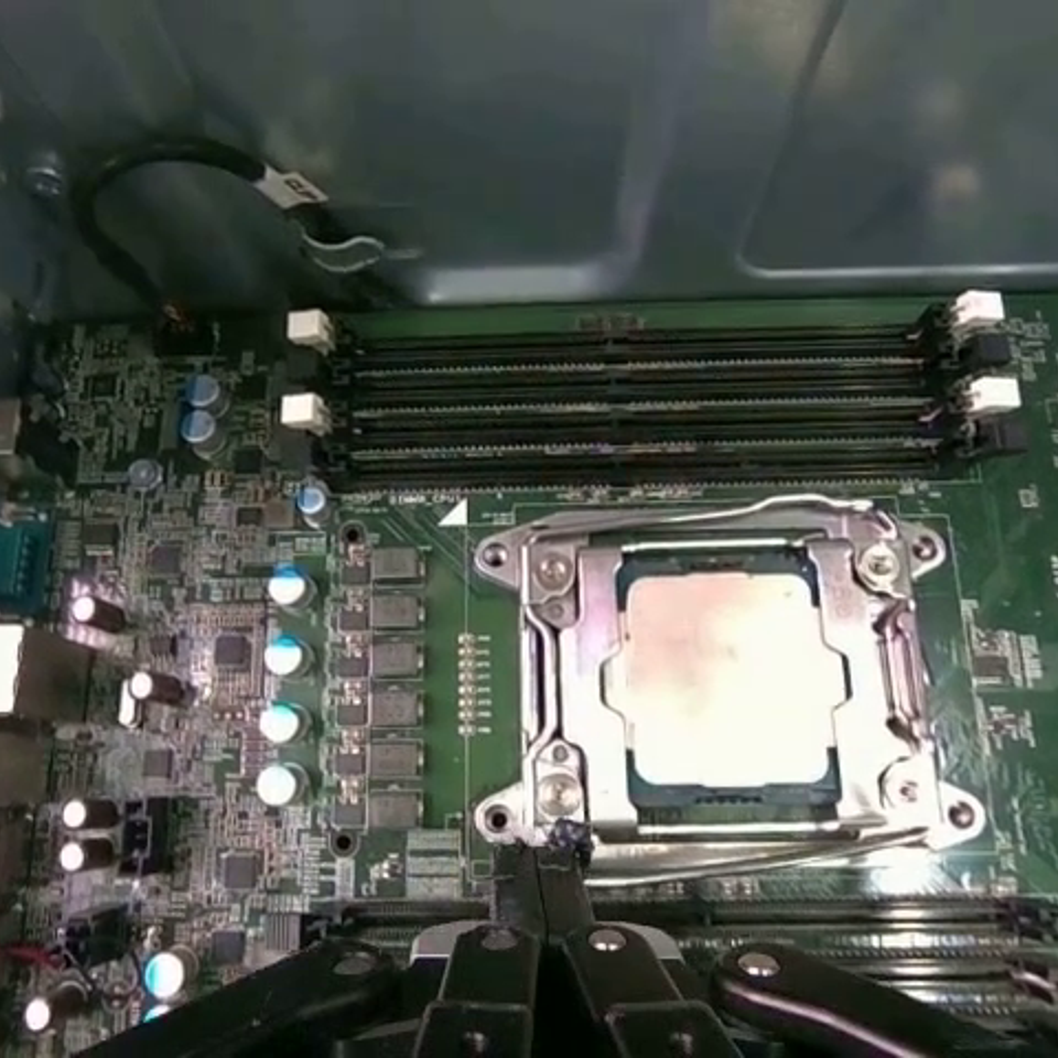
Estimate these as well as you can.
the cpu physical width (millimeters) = 49
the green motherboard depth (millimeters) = 189
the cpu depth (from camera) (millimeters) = 180
